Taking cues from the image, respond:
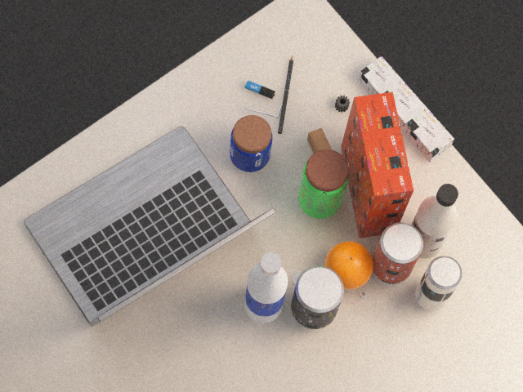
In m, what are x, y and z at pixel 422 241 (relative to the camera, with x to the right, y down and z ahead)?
(0.247, 0.069, 2.195)

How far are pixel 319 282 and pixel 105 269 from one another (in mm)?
346

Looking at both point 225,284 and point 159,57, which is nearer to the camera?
point 225,284

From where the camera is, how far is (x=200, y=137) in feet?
7.751

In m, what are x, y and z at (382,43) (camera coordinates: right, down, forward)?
(0.291, -0.368, 3.465)

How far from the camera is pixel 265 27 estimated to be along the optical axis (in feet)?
7.988

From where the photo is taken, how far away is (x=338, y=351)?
2253 mm

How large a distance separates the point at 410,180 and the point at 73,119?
4.608 feet

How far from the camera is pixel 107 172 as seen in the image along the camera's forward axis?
7.617ft

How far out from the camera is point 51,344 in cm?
223.6

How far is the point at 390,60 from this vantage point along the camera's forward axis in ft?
11.323

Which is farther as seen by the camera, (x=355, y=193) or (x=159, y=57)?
(x=159, y=57)

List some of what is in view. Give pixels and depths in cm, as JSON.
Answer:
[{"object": "box", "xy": [408, 109], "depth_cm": 235.6}]

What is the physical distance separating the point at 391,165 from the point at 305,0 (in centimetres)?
44.4

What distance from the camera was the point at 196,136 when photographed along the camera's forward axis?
2.363 m

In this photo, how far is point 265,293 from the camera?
6.956 feet

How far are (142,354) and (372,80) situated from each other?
23.18 inches

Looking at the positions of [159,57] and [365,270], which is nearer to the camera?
[365,270]
